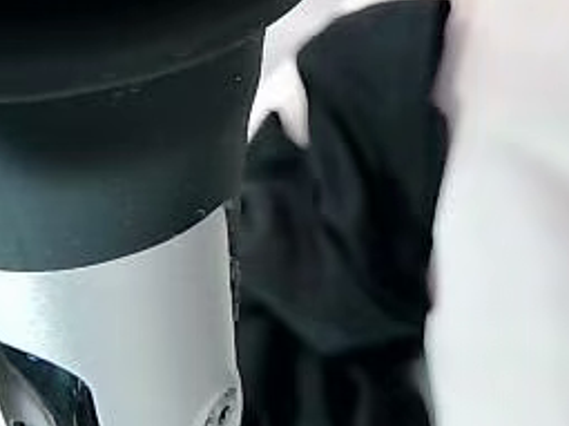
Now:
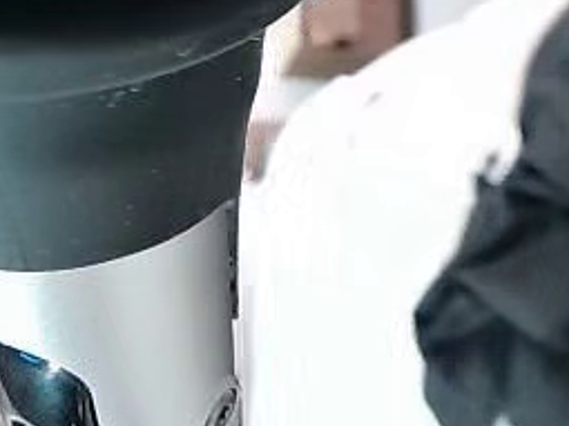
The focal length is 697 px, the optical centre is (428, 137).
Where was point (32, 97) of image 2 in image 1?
on the gripper
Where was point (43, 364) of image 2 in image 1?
on the gripper
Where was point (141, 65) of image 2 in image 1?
on the gripper
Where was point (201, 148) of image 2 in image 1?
on the gripper
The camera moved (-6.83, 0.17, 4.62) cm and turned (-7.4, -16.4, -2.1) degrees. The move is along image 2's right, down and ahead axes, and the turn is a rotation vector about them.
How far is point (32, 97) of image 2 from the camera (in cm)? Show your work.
Same point in image 1: it moves with the camera, so can't triangulate
Depth by eye ≈ 5.2 cm
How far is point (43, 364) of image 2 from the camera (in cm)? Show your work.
Same point in image 1: it moves with the camera, so can't triangulate
Depth by eye ≈ 6.7 cm
